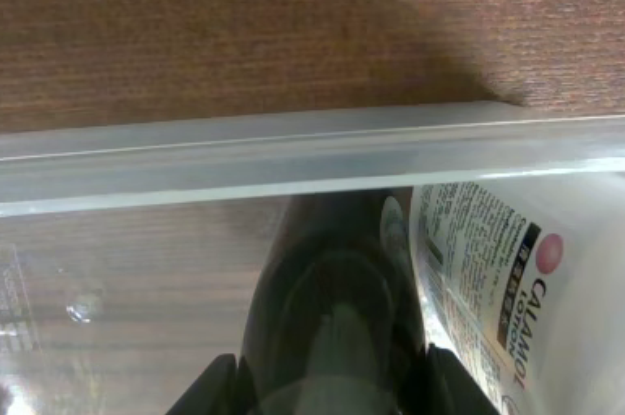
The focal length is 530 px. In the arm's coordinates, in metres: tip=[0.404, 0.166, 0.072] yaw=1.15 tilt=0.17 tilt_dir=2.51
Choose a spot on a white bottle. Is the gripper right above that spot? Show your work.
White bottle: at (598, 295)
Going straight down, the gripper lands at: (302, 233)
Error right in the image: about 0.040 m
Error up in the image: about 0.025 m (as if seen from straight overhead; perspective puts the point's pixel below the landing spot)
Image right, in the arm's axes = (cos(yaw), sin(yaw)) = (cos(1.15), sin(1.15)) = (0.408, 0.913)
Image up, in the arm's axes = (-sin(yaw), cos(yaw)) = (-0.913, 0.408)
Move = error right * image right + error up * image up = 0.040 * (0.408, 0.913) + 0.025 * (-0.913, 0.408) = (-0.007, 0.047) m
Goal = tip + move = (0.404, 0.166) + (-0.007, 0.047) = (0.397, 0.213) m
Length of the move = sqrt((-0.007)^2 + 0.047^2) = 0.048 m
Lined up (within 0.02 m)? 0.048 >= 0.02, so no
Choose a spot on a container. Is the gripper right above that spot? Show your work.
Container: at (28, 265)
Going straight down, the gripper lands at: (302, 233)
Error right in the image: about -0.090 m
Error up in the image: about -0.011 m
Image right, in the arm's axes = (cos(yaw), sin(yaw)) = (cos(1.15), sin(1.15)) = (0.408, 0.913)
Image up, in the arm's axes = (-sin(yaw), cos(yaw)) = (-0.913, 0.408)
Move = error right * image right + error up * image up = -0.090 * (0.408, 0.913) + (-0.011) * (-0.913, 0.408) = (-0.027, -0.087) m
Goal = tip + move = (0.404, 0.166) + (-0.027, -0.087) = (0.377, 0.079) m
Length of the move = sqrt((-0.027)^2 + (-0.087)^2) = 0.091 m
Lined up (within 0.02 m)? 0.091 >= 0.02, so no
